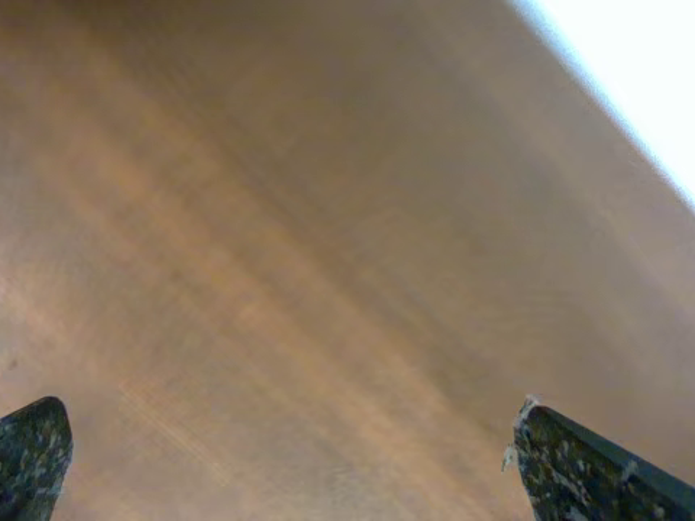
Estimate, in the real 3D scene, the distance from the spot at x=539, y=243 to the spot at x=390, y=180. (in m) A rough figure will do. 0.18 m
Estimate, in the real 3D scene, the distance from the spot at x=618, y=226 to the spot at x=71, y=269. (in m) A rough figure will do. 0.55 m
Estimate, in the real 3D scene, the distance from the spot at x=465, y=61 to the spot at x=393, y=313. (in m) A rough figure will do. 0.29 m
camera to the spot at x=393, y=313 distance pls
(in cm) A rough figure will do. 41 cm
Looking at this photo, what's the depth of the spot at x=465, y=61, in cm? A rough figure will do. 51 cm
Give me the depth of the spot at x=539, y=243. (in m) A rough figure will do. 0.50 m
